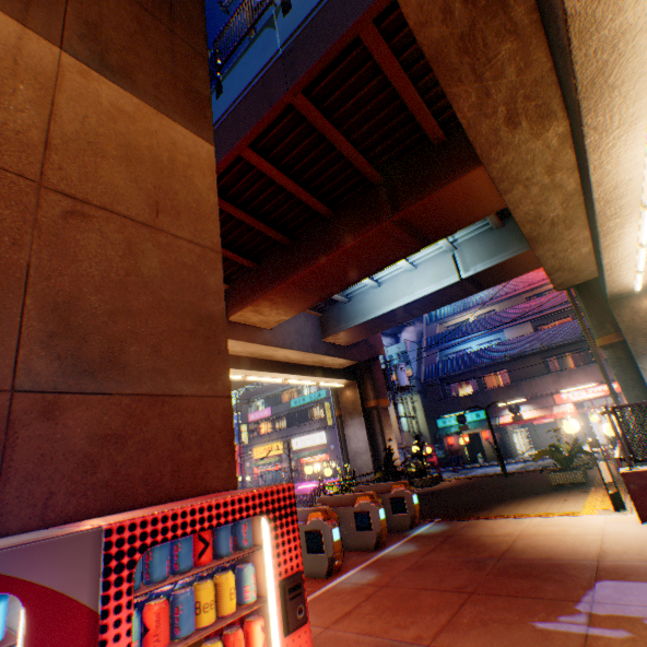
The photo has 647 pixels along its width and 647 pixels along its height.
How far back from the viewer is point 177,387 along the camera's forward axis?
284cm

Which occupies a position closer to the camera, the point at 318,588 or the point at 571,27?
the point at 571,27

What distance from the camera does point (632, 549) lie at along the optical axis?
210 inches

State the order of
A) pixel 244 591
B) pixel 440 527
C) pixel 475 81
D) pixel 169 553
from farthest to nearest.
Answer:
pixel 440 527
pixel 475 81
pixel 244 591
pixel 169 553

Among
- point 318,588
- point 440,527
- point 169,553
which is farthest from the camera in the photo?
point 440,527

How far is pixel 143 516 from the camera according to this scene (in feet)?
5.25

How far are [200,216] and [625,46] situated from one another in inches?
215

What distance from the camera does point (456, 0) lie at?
4.72 metres

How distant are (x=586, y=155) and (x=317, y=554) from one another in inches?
347

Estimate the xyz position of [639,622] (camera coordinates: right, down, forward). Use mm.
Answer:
(3324, 3140, 3489)

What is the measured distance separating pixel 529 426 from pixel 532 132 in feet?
105

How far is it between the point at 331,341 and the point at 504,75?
1346 centimetres

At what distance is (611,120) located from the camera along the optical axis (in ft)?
17.3

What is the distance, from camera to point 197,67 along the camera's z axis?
4591 millimetres

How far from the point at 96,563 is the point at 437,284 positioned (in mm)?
13801

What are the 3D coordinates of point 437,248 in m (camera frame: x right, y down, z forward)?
(4.63, -2.99, 14.04)

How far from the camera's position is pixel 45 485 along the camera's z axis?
2.03 metres

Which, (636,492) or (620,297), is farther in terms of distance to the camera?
(620,297)

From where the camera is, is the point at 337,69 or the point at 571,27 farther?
the point at 337,69

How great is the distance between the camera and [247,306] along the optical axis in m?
12.6

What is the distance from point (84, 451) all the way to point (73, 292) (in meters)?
1.10

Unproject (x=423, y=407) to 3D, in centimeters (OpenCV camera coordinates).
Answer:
(990, 827, 3392)

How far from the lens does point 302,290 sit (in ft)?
39.6
